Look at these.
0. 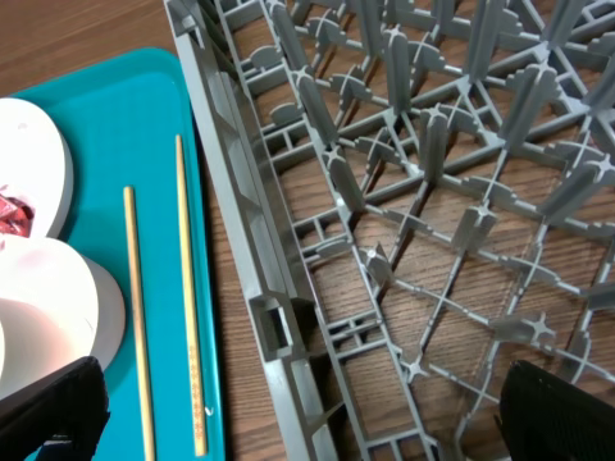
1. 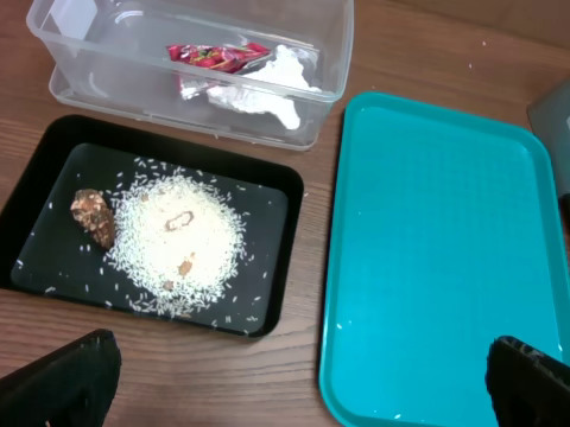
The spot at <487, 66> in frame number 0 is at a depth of 26.5 centimetres.
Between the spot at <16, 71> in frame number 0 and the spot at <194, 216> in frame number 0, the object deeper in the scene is the spot at <16, 71> in frame number 0.
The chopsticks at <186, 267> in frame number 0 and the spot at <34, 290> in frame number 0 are 11.3 centimetres apart.
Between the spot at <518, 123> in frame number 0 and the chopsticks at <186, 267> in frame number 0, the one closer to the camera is the spot at <518, 123> in frame number 0.
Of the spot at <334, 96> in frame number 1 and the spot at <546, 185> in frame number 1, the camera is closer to the spot at <334, 96> in frame number 1.
